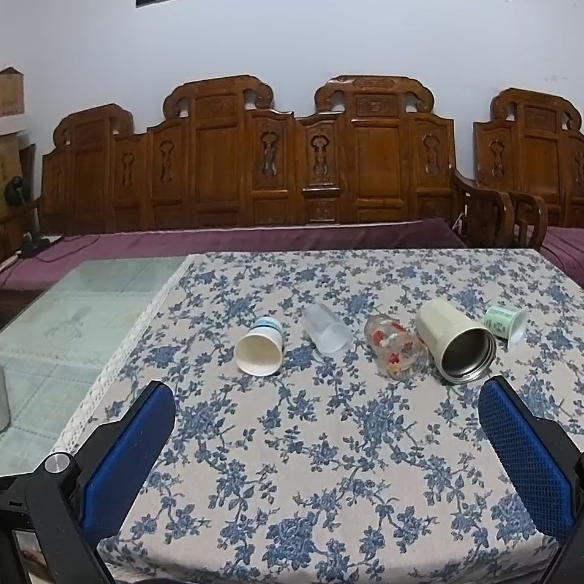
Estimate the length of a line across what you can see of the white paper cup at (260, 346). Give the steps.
True span ≈ 7.0 cm
Endpoints: (235, 346), (283, 346)
Apparent span = 283 - 235 = 48 px
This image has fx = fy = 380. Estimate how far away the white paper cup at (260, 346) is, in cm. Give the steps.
Distance from the camera = focal length * true span / apparent span = 380 * 7.0 / 48 = 55.4 cm
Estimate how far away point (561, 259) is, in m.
1.129
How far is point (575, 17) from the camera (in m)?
1.289
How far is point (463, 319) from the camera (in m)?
0.513
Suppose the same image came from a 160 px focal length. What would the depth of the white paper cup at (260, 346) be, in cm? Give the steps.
Distance from the camera = focal length * true span / apparent span = 160 * 7.0 / 48 = 23.3 cm
